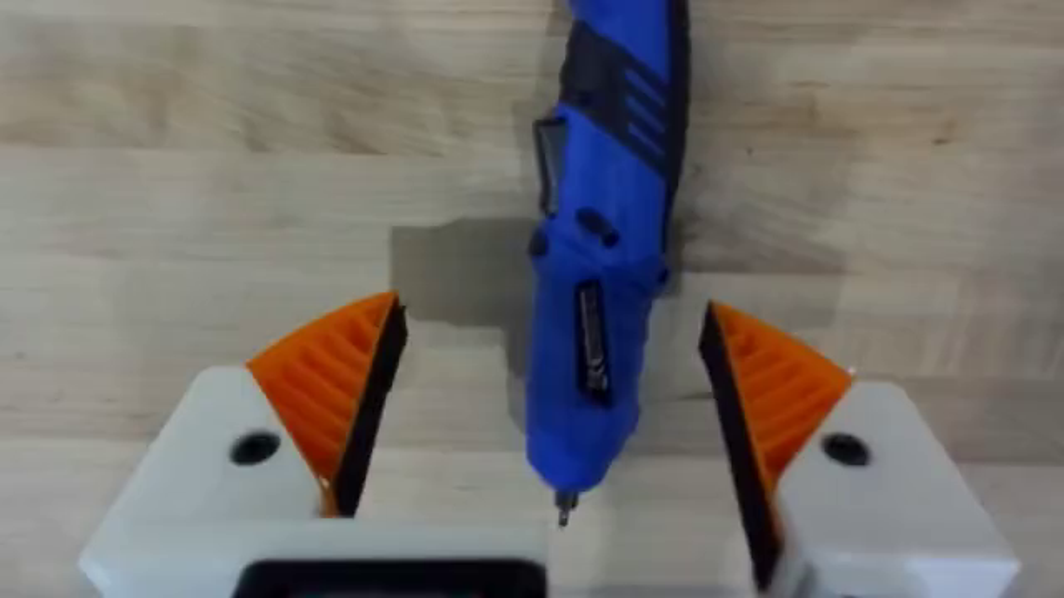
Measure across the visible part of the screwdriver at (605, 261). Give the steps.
True size ≈ 5.2 cm
Opposite edges: (531, 258), (667, 264)
Size in the image = √((667 − 531)² + (264 − 258)²) = 136 px
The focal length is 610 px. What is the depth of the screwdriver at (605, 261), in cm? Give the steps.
Depth = focal length × true size / size in the image = 610 × 5.2 / 136 = 23.3 cm
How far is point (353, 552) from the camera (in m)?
0.109
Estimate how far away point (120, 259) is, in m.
0.264
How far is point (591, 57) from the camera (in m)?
0.214
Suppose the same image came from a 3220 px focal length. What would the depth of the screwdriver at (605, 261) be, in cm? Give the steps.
Depth = focal length × true size / size in the image = 3220 × 5.2 / 136 = 123.1 cm
